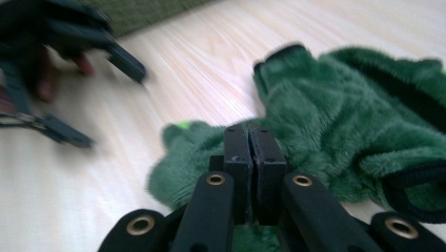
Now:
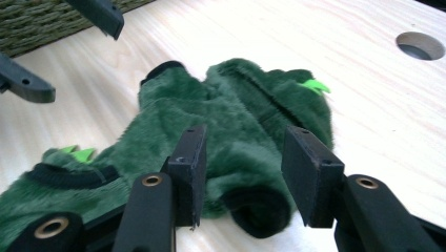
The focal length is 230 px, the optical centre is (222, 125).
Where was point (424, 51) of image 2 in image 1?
out of view
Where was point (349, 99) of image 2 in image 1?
out of view
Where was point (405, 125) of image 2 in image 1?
out of view
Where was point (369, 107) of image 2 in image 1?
out of view
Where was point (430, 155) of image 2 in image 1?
out of view
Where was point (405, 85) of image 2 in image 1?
out of view
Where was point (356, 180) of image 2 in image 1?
on the gripper
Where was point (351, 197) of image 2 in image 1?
on the gripper
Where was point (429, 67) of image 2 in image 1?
out of view
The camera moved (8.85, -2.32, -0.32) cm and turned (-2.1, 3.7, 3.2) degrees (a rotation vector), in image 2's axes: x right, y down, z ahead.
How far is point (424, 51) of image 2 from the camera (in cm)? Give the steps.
Same point in image 1: out of view, so can't triangulate
Depth ≈ 27.1 cm
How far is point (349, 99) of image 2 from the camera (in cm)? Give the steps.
Same point in image 1: out of view, so can't triangulate
Depth ≈ 22.3 cm
